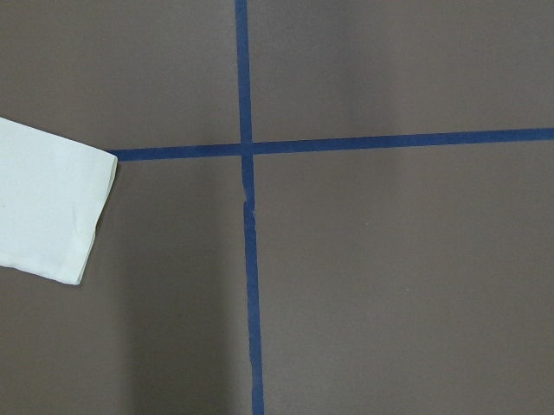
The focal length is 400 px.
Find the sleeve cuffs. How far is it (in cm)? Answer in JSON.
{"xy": [48, 207], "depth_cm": 34.4}
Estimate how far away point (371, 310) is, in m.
0.34
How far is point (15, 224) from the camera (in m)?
0.34
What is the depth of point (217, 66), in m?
0.34
